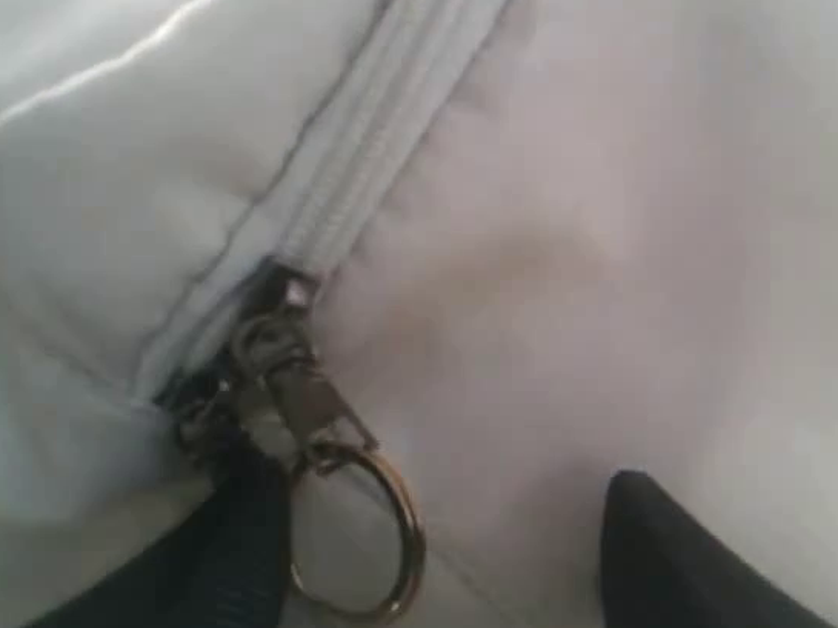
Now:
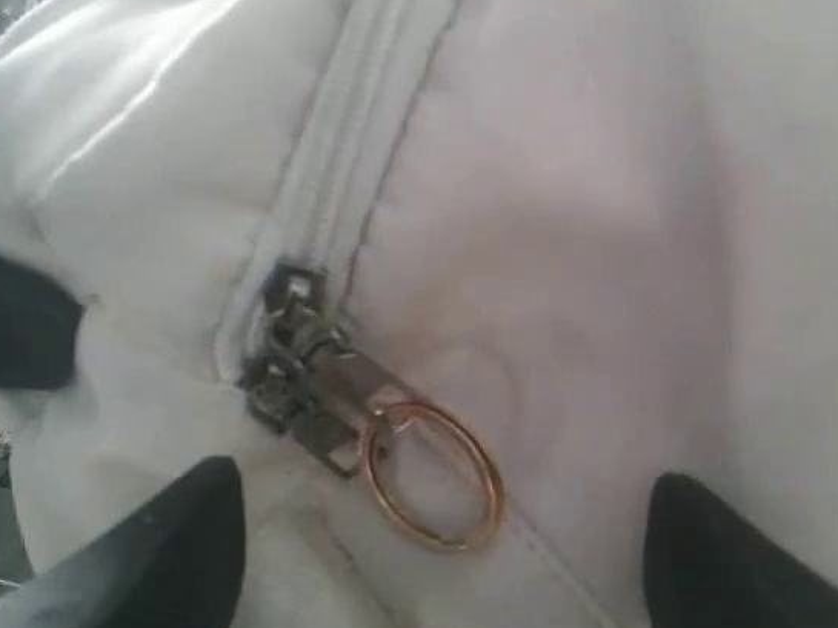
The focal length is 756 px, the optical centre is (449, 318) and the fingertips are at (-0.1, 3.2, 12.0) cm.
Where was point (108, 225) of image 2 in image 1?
[61, 186]
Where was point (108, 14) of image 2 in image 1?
out of view
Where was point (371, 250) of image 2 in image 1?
[362, 260]
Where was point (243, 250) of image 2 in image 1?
[217, 242]
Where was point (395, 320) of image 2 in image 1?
[370, 341]
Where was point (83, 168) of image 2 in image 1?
[52, 109]
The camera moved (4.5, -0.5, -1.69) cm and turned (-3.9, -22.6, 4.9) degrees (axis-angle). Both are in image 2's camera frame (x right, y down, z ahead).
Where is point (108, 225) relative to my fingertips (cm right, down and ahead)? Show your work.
In image 1: (61, 186)
Lens distortion: small
Corrected for the turn = (61, 186) rotated by (3.9, 22.6, -4.9) degrees = (375, 168)
Parallax in x = 375 - 108 = 267 px
Pixels from centre = 375 - 449 = -74 px
Depth = (focal length * move right - pixels from centre * move ahead) / parallax = (756 * 4.5 - (-74) * (-1.69)) / 267 = (3402 - 125.06) / 267 = 3276.94 / 267 = 12.3 cm
Right of the camera = (x - centre x) * depth / focal length = (108 - 449) * 12.3 / 756 = -5.5 cm
Down from the camera = (y - centre y) * depth / focal length = (225 - 318) * 12.3 / 756 = -1.5 cm
From the fingertips = (right, down, depth) - fingertips = (-5.5, -1.5, 12.3) - (-0.1, 3.2, 12.0) = (-5.4, -4.7, 0.3) cm
Between the fingers? no
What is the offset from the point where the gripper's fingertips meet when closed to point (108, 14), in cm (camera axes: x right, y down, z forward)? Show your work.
In image 1: out of view, so can't triangulate
Depth by eye ~ 13.3 cm
Right of the camera = (x - centre x) * depth / focal length = (108 - 449) * 13.3 / 756 = -6.0 cm
Down from the camera = (y - centre y) * depth / focal length = (14 - 318) * 13.3 / 756 = -5.3 cm
From the fingertips = (right, down, depth) - fingertips = (-6.0, -5.3, 13.3) - (-0.1, 3.2, 12.0) = (-5.9, -8.5, 1.3) cm
Between the fingers? no
